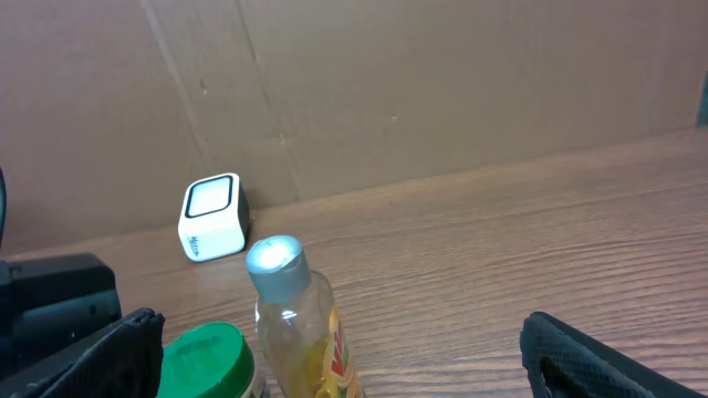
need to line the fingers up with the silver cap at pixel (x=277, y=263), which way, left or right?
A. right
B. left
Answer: B
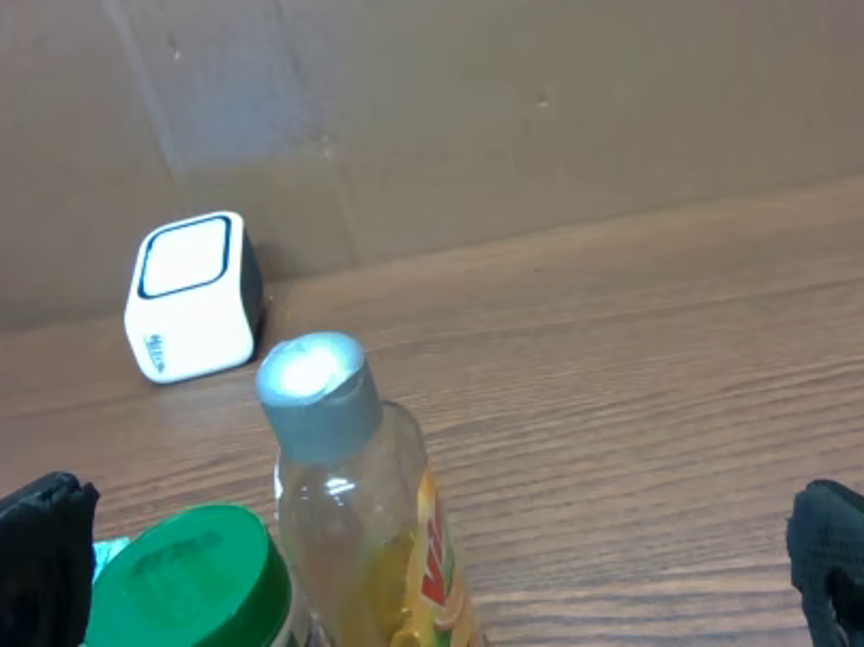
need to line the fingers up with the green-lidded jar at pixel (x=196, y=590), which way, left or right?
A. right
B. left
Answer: B
